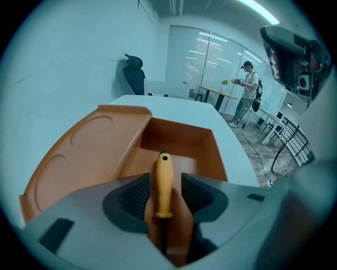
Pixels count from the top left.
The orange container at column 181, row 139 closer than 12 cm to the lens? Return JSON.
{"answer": false}
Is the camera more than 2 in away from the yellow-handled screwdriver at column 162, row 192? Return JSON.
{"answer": true}
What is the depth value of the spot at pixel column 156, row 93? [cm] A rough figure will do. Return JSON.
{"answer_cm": 58}
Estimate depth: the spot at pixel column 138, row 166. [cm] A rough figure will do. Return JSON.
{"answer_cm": 13}
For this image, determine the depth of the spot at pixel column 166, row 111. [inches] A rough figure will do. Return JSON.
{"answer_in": 13}
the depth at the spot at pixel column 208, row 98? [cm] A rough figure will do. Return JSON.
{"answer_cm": 222}
